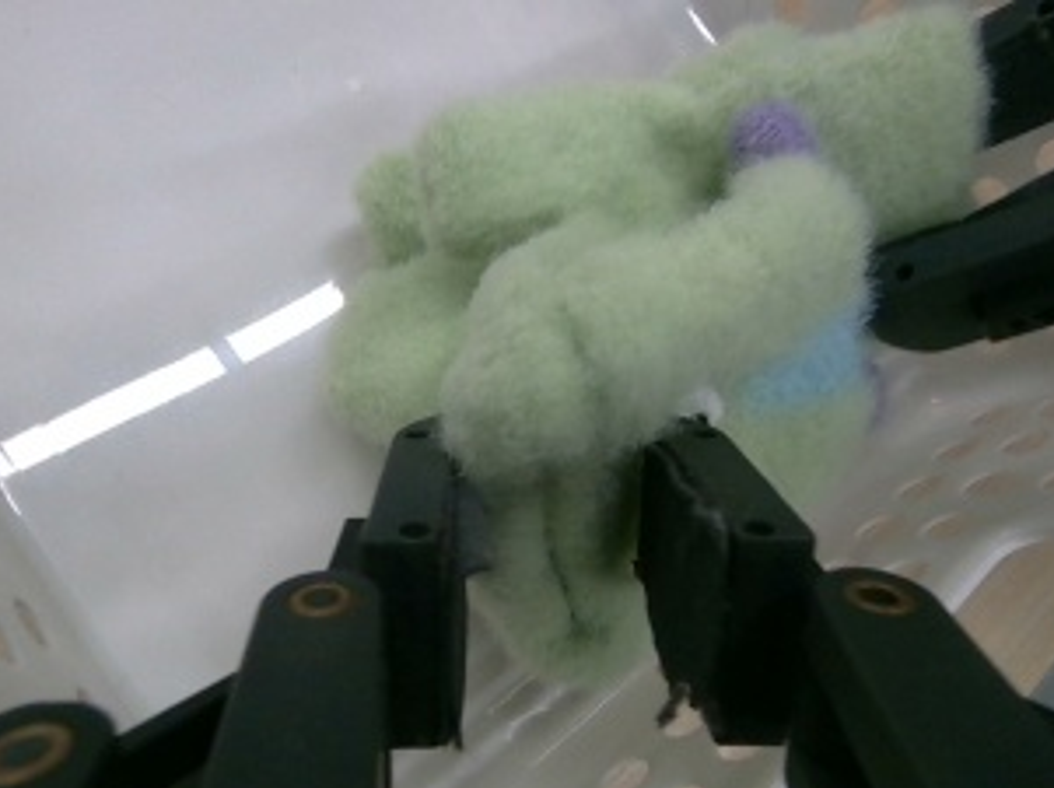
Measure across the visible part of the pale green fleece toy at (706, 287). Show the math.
Physical size ≈ 6.8 cm
Opposite edges: (566, 91), (839, 472)
Size in pixels = sqrt((839 - 566)^2 + (472 - 91)^2) = 469 px
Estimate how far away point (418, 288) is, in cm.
10.3
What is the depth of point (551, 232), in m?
0.092
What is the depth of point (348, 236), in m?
0.156
